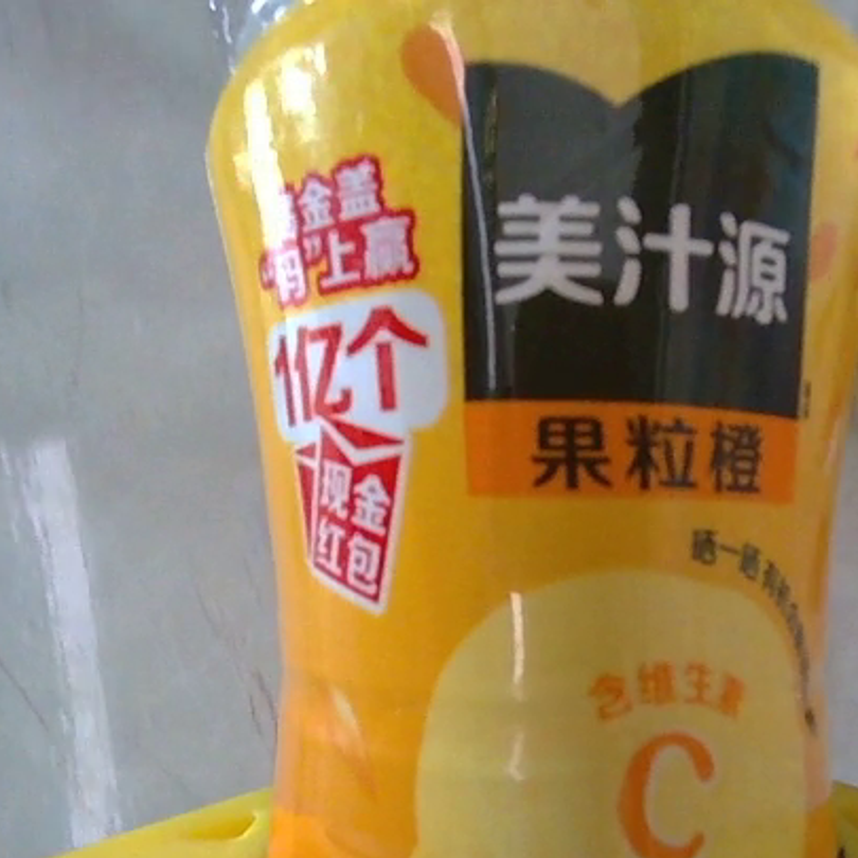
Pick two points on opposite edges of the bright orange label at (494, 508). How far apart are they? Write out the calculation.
True size: about 4.3 cm
Edge pixels: (272, 508), (831, 508)
Size in the image = 831 - 272 = 559 px
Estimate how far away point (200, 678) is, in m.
0.170
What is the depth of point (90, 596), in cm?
17.1
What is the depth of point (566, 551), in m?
0.055
